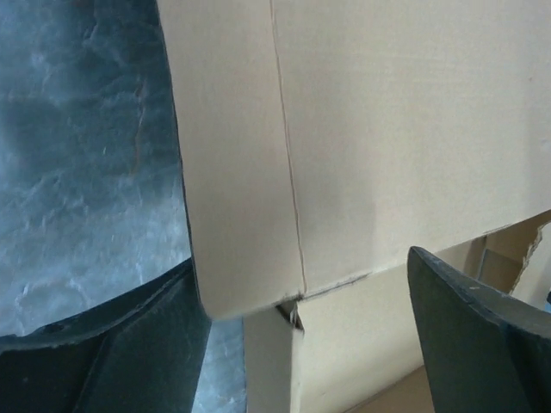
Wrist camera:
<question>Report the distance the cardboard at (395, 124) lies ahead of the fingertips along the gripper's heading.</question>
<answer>about 0.047 meters</answer>
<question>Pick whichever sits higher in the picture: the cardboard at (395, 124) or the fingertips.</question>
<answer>the cardboard at (395, 124)</answer>
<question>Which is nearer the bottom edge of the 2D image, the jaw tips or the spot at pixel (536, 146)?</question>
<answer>the jaw tips</answer>
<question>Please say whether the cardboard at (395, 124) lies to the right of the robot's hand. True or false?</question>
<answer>true</answer>
